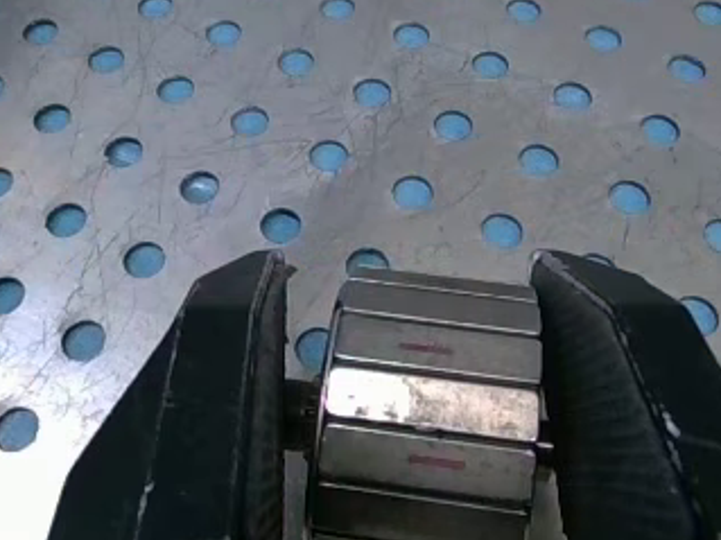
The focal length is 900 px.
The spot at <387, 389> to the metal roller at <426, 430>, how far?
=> 0.006 metres
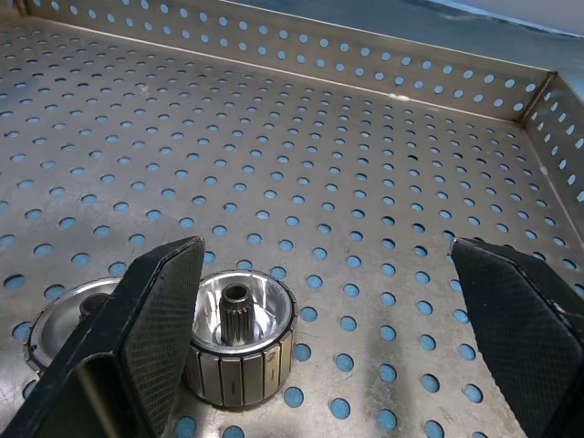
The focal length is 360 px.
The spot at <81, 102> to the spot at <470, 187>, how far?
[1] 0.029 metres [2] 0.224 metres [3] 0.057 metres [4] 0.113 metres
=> 2
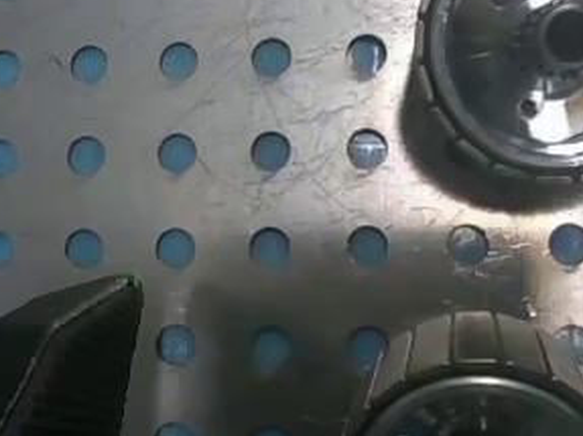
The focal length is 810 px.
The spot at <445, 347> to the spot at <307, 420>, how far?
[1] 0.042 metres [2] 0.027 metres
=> 2
